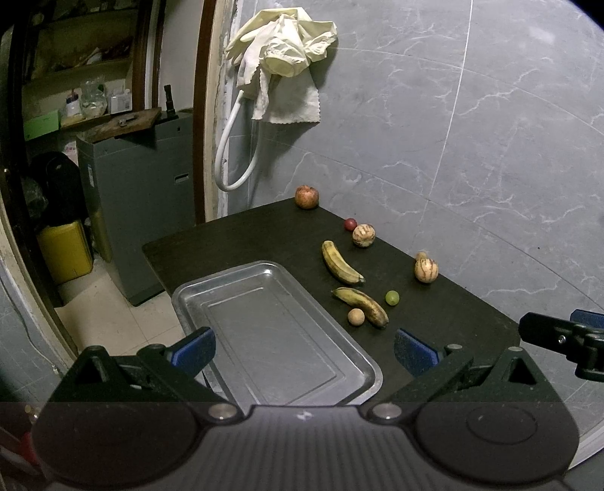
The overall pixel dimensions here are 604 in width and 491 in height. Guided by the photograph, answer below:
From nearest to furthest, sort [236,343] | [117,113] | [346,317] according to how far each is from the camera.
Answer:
1. [236,343]
2. [346,317]
3. [117,113]

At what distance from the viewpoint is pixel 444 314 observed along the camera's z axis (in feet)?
1.622

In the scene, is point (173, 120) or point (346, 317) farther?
point (173, 120)

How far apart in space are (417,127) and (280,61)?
13.48 inches

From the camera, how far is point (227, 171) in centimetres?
90.7

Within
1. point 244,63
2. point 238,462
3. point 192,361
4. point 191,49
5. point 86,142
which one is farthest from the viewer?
point 191,49

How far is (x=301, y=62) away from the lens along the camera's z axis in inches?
20.83

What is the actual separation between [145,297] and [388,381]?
138.6 cm

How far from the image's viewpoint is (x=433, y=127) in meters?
0.498

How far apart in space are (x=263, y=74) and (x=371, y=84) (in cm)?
26.4

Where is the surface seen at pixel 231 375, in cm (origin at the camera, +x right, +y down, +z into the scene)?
(-9.8, 15.2, 34.3)

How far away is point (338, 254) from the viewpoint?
1.790 ft

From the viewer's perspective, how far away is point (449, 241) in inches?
22.50

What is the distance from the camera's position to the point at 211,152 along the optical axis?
33.37 inches

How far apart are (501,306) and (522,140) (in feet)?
1.193

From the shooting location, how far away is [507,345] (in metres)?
0.436

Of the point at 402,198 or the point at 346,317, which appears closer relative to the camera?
the point at 346,317

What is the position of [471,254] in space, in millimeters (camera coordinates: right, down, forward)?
(366, -15, 542)

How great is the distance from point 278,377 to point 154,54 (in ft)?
6.558

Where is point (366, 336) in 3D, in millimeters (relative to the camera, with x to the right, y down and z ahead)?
(97, 121, 432)

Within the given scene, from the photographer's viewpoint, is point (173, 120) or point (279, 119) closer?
point (279, 119)

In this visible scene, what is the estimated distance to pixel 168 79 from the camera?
1.259 meters

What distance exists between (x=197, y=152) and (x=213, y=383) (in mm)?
837
